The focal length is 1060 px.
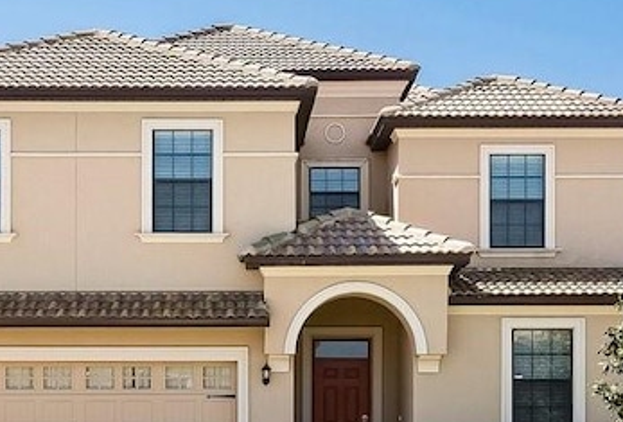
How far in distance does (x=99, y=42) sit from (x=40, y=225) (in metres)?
3.73

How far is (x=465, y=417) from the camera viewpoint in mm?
16480

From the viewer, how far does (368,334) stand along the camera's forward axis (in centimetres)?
1800

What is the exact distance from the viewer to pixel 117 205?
16443mm

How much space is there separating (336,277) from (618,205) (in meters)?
5.45

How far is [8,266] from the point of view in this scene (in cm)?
1623

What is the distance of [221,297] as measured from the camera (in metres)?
16.2

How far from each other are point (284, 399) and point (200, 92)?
4.88 metres

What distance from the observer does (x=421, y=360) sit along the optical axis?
16.3 meters

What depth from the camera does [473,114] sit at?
1808 cm

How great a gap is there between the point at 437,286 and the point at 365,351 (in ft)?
8.73

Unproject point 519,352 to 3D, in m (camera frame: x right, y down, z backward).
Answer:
(3.26, 2.23, -16.79)

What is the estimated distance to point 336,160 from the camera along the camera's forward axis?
2001cm

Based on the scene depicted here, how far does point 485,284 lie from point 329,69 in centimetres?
568

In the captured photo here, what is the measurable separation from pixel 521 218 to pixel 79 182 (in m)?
7.41

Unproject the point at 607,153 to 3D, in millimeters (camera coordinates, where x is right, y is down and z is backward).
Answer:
(4977, -954, -18378)

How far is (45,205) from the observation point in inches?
643

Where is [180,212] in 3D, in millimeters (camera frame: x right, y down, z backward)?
(-2053, 26, -16567)
